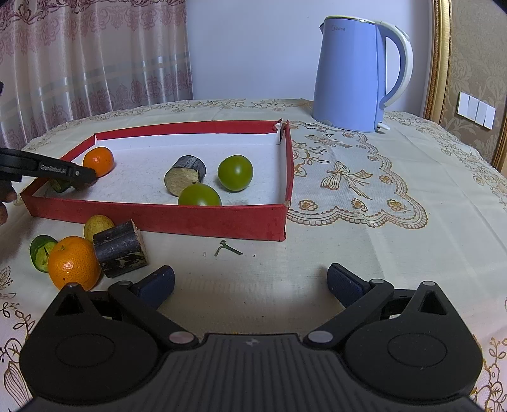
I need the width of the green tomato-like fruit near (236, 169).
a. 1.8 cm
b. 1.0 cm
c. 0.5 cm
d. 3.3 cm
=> d. 3.3 cm
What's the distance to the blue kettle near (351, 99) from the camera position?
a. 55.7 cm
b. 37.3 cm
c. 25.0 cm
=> b. 37.3 cm
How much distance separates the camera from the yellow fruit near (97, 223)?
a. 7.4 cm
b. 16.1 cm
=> b. 16.1 cm
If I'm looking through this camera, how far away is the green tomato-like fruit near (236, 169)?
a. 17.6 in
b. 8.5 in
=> b. 8.5 in
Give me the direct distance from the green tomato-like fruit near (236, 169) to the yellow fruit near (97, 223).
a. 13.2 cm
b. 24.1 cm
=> a. 13.2 cm
